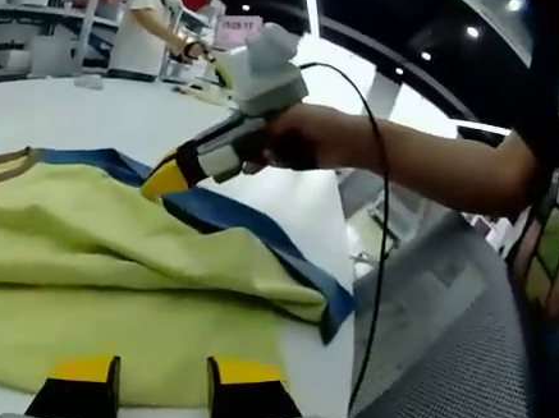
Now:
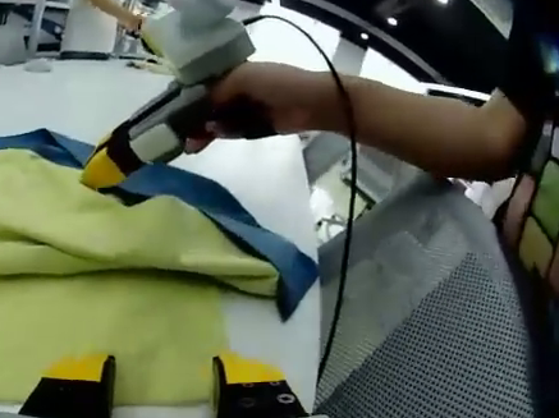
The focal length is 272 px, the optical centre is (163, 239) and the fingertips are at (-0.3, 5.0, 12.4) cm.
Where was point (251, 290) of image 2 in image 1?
[302, 316]
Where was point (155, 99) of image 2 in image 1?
[218, 124]
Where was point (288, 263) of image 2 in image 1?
[331, 295]
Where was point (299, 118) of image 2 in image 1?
[340, 155]
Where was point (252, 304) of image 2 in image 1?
[300, 328]
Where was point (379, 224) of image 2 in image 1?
[407, 264]
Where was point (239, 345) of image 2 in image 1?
[290, 363]
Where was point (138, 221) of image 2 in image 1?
[208, 246]
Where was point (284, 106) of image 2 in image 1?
[328, 144]
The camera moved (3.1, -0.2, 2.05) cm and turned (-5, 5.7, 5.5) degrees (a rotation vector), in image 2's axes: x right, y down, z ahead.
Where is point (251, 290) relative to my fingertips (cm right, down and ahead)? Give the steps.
Same point in image 1: (302, 316)
Lens distortion: too large to triangulate
Depth by eye ≈ 18.0 cm
Right of the camera ≈ 6.1 cm
Down from the camera ≈ 3.6 cm
From the fingertips = (right, down, depth) - fingertips = (6.1, 3.6, 18.0) - (-0.3, 5.0, 12.4) = (6.4, -1.4, 5.6) cm
Is that point where the fingertips would close? no
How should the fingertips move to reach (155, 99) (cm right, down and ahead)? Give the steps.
Same point in image 1: (218, 124)
Lens distortion: too large to triangulate
Depth by eye ≈ 22.3 cm
Right of the camera ≈ -0.7 cm
Down from the camera ≈ -12.7 cm
From the fingertips = (right, down, depth) - fingertips = (-0.7, -12.7, 22.3) - (-0.3, 5.0, 12.4) = (-0.4, -17.7, 9.9) cm
Is that point where the fingertips would close? no
